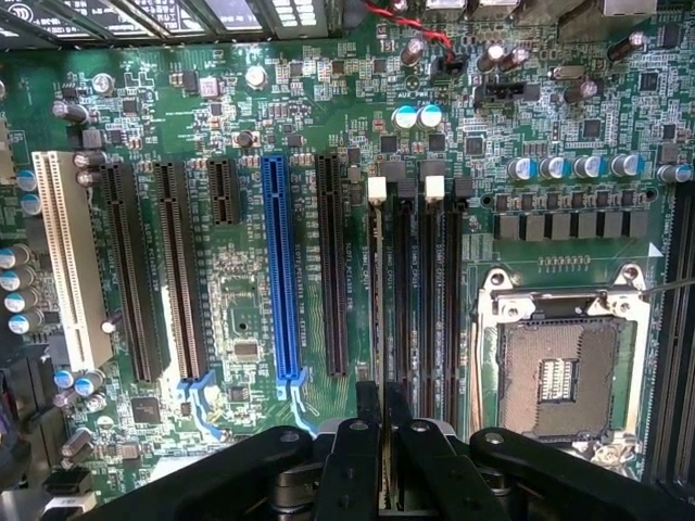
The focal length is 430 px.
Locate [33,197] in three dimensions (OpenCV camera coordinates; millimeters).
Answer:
(-121, -26, 163)

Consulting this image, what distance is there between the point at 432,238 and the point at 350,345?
58 millimetres

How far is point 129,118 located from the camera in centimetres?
16.5

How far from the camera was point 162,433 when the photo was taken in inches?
7.60

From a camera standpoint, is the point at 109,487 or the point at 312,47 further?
the point at 109,487

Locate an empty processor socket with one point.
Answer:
(559, 375)

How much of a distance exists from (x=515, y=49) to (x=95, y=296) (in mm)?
186

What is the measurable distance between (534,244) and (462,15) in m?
0.093

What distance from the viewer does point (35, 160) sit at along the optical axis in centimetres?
15.3

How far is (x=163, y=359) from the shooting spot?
185 millimetres

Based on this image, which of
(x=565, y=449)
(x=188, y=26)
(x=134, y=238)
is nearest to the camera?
(x=188, y=26)

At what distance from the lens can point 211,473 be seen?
8.4 centimetres

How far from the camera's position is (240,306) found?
18.1 centimetres

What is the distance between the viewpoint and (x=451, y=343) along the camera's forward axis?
18.2cm

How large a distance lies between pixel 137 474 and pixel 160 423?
3.0cm

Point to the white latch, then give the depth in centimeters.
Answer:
[377, 190], 15.3 centimeters

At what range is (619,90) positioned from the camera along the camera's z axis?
16.3 cm

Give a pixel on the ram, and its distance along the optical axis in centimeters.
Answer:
(377, 293), 17.6 centimeters

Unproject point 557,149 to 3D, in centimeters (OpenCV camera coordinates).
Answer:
(8.3, -4.6, 16.7)

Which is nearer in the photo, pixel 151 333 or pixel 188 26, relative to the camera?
pixel 188 26
